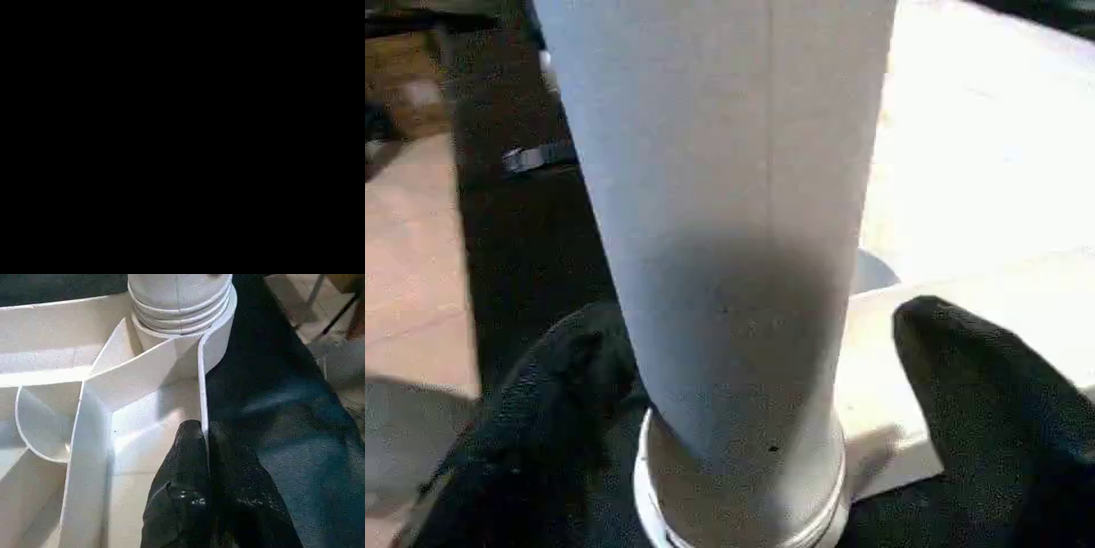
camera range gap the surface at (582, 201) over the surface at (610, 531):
5.5 in
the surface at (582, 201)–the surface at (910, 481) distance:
9.3 in
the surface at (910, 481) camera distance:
6.2 in
